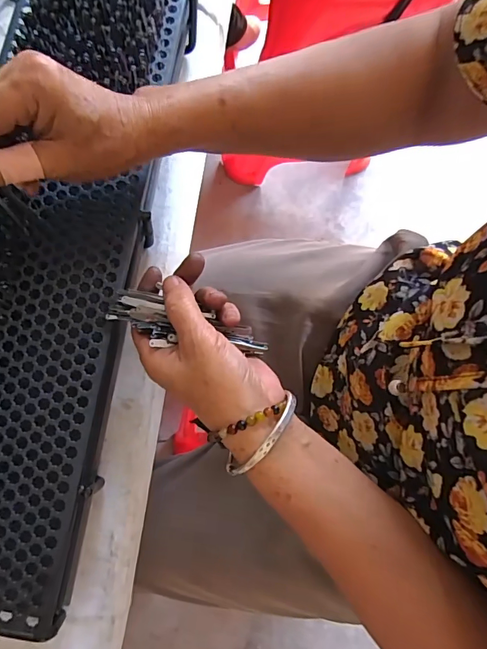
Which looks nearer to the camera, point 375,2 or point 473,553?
point 473,553

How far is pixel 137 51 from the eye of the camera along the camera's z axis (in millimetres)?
327

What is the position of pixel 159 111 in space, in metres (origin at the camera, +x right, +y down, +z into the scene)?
(-0.057, -0.135, 0.259)

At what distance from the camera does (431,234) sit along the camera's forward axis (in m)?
1.088

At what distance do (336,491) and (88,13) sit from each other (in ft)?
1.312

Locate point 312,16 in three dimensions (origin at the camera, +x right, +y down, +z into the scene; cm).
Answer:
(10.2, -51.0, 72.7)

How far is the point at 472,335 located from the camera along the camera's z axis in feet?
0.791

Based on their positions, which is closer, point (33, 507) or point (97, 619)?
point (33, 507)

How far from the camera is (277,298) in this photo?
40.8 cm

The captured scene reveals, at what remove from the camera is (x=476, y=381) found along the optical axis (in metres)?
0.235

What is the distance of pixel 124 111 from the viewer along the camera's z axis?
0.809 feet

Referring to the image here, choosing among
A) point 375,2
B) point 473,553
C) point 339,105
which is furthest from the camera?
point 375,2

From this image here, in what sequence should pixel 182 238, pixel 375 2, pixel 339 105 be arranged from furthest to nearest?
1. pixel 375 2
2. pixel 182 238
3. pixel 339 105

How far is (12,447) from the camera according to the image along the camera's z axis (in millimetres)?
253

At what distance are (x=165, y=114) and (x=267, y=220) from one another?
844 mm

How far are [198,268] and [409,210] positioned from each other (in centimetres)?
93.6

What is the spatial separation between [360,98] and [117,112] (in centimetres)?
16.7

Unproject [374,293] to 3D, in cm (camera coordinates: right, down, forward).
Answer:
(10.9, -2.6, 38.4)

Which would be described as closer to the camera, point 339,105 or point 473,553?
point 473,553

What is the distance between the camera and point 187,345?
0.817ft

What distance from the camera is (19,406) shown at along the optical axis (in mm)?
258

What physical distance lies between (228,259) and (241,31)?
69.6cm

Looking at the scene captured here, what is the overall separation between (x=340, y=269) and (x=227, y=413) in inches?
9.54
